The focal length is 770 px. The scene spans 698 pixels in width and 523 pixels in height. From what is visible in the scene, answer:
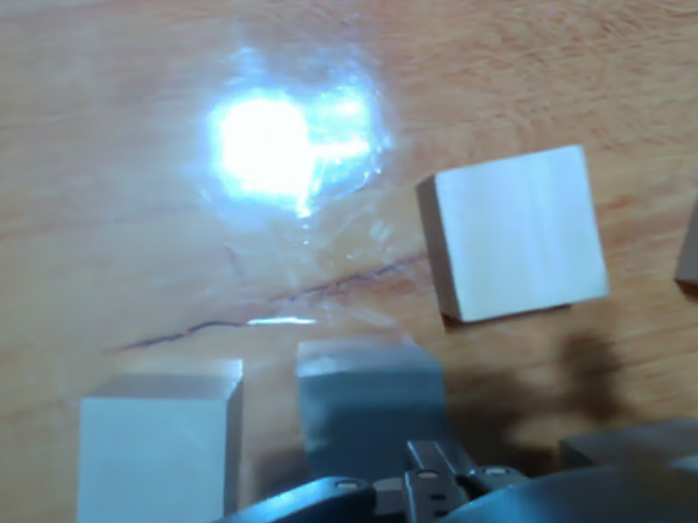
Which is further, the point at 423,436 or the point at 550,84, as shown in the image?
the point at 550,84

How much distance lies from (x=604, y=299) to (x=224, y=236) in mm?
181

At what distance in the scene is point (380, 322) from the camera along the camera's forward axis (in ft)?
1.20

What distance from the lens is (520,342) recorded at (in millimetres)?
370

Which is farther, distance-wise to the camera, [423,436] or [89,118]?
[89,118]

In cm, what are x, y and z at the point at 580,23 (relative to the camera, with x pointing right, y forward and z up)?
(10.7, 37.0, 11.1)

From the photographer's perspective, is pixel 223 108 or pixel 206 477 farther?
pixel 223 108

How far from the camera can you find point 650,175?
373 mm

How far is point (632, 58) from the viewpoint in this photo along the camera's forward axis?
1.221 ft

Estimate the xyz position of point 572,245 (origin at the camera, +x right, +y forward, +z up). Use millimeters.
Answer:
(88, 311, 6)

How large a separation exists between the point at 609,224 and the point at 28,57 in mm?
283

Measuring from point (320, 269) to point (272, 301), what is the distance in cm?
2.7

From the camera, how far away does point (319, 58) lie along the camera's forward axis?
36.4cm

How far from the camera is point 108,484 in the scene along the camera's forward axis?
0.975 ft

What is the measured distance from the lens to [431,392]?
302mm

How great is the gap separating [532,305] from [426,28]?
0.467ft

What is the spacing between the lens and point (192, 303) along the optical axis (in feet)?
1.18

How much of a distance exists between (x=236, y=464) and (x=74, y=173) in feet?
0.51

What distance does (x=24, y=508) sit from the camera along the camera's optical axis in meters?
0.35

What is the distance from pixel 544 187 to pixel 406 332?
98mm

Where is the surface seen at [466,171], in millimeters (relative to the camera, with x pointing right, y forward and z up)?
(46, 310, 35)
